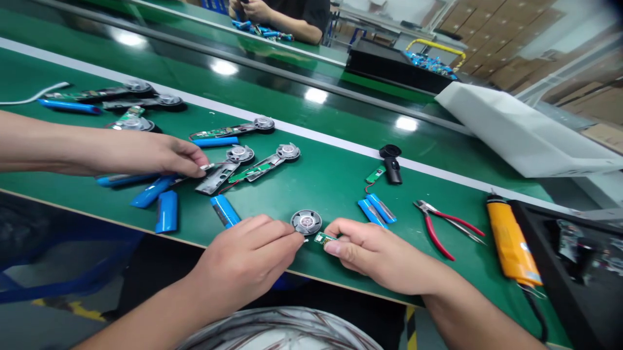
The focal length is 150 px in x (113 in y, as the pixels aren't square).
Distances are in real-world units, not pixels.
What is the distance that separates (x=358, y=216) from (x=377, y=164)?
0.513 ft

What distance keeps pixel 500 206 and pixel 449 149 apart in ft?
1.372

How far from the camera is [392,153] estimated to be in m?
0.338

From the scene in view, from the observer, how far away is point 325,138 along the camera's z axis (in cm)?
35.4

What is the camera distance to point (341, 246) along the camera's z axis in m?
0.169

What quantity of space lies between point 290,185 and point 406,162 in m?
0.278

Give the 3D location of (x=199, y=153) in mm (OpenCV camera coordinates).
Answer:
(-174, -36, 226)

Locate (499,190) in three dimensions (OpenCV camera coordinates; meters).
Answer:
(0.420, 0.057, 0.346)

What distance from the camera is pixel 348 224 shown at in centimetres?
18.0

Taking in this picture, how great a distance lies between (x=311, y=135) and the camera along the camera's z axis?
0.351 meters

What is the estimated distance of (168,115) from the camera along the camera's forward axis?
11.93 inches

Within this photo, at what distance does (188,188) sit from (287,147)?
17.0 centimetres

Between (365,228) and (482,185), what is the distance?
0.394 meters

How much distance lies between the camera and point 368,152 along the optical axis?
349mm

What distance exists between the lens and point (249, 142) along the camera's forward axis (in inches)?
11.99

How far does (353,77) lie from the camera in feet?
2.247

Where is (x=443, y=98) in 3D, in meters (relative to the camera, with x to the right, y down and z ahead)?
(0.523, -0.400, 0.620)
